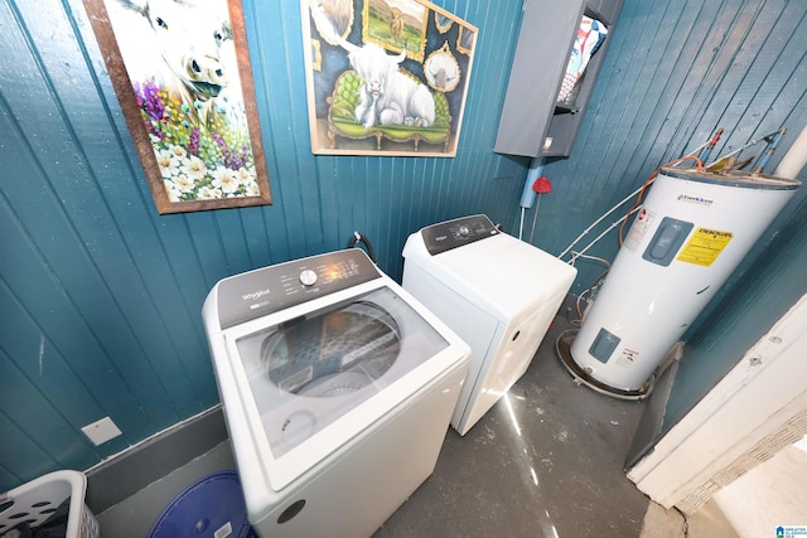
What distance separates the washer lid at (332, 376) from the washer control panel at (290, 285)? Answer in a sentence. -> I get 35.4 centimeters.
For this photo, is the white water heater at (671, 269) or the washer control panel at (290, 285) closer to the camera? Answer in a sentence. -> The washer control panel is nearer the lens.
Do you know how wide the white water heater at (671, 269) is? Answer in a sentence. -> My estimate is 49.4 centimeters.
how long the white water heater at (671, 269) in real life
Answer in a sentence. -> It comes to about 124.6 centimeters.
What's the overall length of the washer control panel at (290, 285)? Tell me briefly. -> Looks like 56.2 centimeters.
